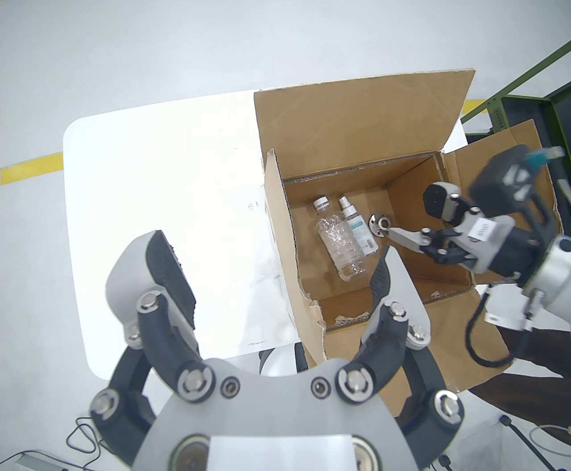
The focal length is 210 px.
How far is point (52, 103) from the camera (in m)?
1.052
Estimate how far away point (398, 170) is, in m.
0.402
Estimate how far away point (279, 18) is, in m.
1.206
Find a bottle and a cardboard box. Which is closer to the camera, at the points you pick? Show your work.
Bottle: pixel (332, 226), depth ~ 44.7 cm
Cardboard box: pixel (369, 141), depth ~ 30.9 cm
Comparison: 30.9 < 44.7
Closer to the camera: cardboard box
